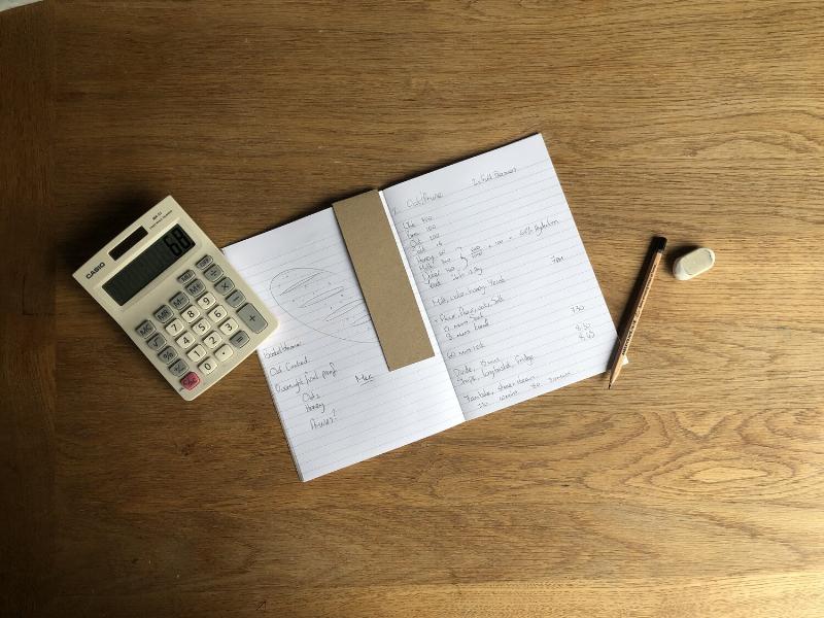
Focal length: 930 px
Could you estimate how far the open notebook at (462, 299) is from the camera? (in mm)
766 millimeters.
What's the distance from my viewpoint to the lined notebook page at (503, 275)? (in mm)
767 millimeters.
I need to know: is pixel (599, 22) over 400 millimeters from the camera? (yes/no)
Yes.
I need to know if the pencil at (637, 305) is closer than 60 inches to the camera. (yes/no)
Yes.
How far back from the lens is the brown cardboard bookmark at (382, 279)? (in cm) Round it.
76 centimeters.
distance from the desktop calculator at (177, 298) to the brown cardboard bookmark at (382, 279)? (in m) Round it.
0.17 meters.
